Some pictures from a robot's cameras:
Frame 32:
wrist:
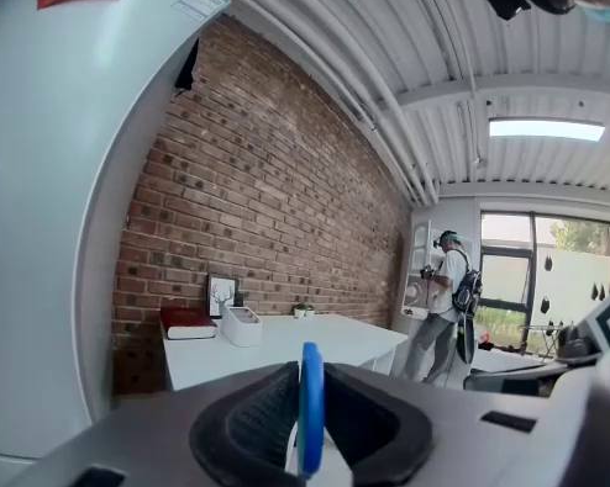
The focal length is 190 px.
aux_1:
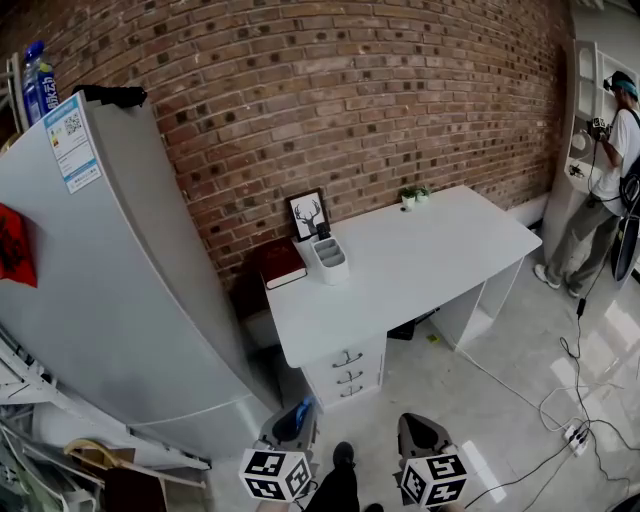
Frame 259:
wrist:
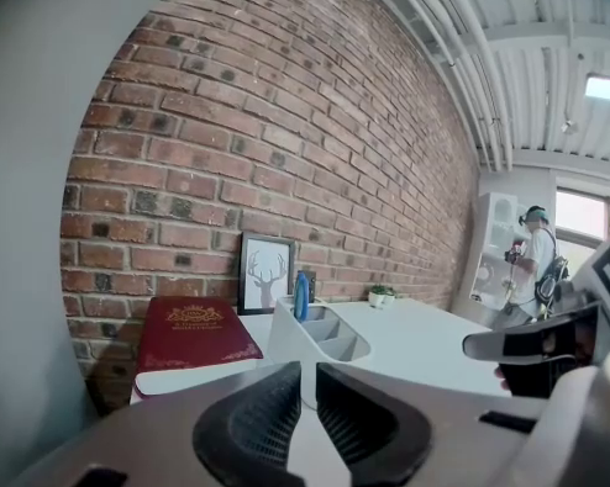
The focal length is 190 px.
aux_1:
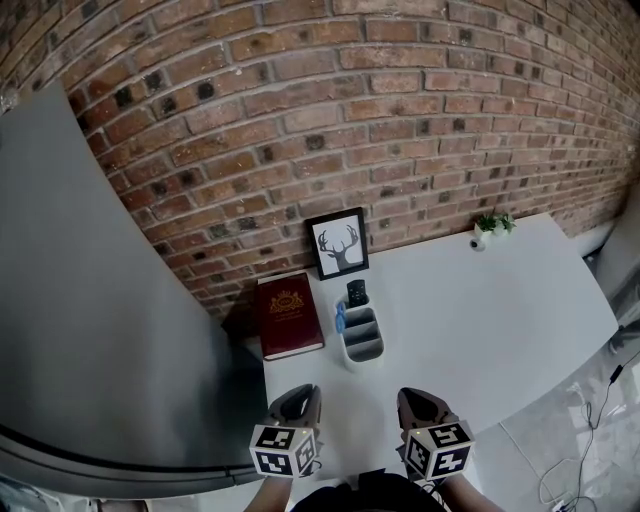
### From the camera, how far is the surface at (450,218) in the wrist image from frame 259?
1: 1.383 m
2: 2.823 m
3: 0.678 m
1

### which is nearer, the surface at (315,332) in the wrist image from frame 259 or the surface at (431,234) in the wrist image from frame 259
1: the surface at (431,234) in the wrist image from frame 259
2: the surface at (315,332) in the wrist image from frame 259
2

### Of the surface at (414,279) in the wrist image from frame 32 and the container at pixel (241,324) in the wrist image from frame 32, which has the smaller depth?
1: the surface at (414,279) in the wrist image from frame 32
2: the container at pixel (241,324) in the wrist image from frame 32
2

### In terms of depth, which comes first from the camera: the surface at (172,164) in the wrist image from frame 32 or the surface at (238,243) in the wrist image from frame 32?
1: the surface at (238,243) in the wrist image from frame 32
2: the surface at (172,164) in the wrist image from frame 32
2

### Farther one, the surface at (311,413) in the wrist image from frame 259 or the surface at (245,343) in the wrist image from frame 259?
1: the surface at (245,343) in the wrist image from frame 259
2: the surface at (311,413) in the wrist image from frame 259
1

